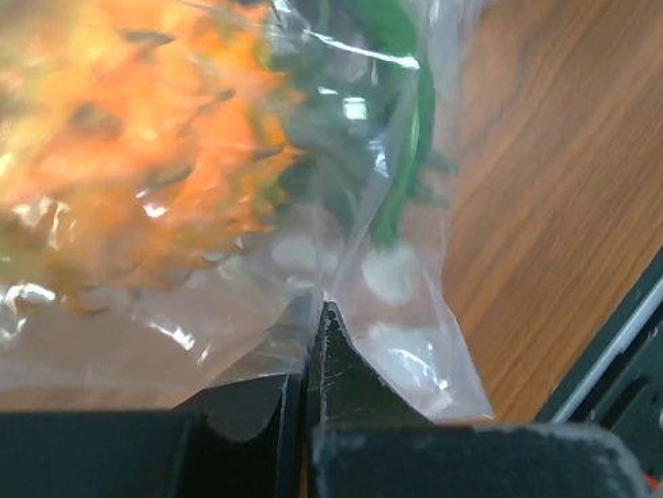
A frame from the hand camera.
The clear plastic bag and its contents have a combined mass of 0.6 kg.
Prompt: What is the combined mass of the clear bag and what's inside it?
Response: 0.6 kg

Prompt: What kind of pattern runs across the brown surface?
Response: Streaky wood grain

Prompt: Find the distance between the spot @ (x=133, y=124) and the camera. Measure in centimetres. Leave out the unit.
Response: 23.8

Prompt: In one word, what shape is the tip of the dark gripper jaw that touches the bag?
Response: Pointed

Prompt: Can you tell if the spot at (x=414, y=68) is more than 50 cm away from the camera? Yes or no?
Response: No

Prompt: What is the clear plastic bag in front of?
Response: A brown wooden surface

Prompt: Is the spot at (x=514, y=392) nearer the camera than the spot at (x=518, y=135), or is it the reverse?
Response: spot at (x=518, y=135)

